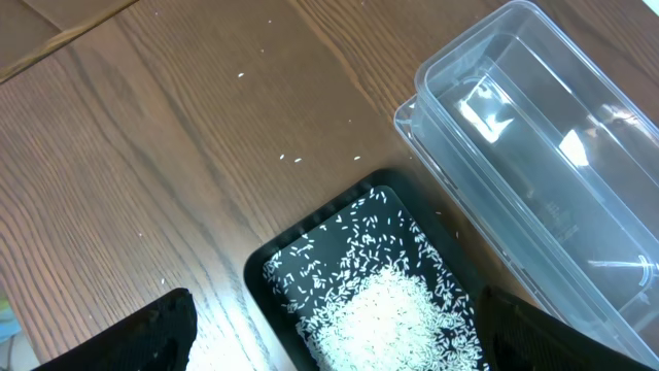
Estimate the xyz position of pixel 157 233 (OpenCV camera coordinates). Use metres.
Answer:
(-0.194, 0.052, 0.369)

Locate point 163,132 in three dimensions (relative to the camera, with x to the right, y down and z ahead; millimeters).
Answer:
(-198, -63, 390)

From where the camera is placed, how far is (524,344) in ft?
0.221

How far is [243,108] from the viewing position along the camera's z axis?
0.394 m

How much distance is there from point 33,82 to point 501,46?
0.543 meters

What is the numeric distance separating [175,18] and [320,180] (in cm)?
27.9

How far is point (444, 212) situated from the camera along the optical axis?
366 mm

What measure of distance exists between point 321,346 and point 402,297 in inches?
3.82

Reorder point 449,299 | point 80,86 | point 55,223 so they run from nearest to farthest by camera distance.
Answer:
point 449,299
point 55,223
point 80,86

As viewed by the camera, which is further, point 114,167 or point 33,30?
point 33,30

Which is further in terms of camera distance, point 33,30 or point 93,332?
point 33,30

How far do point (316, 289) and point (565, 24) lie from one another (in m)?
0.436

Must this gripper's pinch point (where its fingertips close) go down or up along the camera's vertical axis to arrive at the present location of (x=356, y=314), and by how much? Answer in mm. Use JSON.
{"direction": "down", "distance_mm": 100}

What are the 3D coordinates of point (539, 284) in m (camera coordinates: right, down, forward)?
(0.215, 0.102, 0.343)

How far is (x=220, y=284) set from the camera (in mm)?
358

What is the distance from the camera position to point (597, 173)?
0.366 meters

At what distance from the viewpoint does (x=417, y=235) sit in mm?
360

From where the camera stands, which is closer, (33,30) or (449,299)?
(449,299)

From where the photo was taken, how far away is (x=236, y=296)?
1.166 feet

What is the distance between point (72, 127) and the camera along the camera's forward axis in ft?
1.290

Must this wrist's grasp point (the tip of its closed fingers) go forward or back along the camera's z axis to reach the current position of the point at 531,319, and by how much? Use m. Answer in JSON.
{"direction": "back", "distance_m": 0.026}

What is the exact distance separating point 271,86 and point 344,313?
0.271 m

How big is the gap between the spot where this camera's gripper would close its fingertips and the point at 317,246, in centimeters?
26.6

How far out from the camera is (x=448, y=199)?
368mm

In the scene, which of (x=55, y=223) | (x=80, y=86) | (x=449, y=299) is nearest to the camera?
(x=449, y=299)

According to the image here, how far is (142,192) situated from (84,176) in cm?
7.2

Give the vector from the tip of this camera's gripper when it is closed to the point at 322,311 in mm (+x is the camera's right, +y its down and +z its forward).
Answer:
(-8, 97, 252)
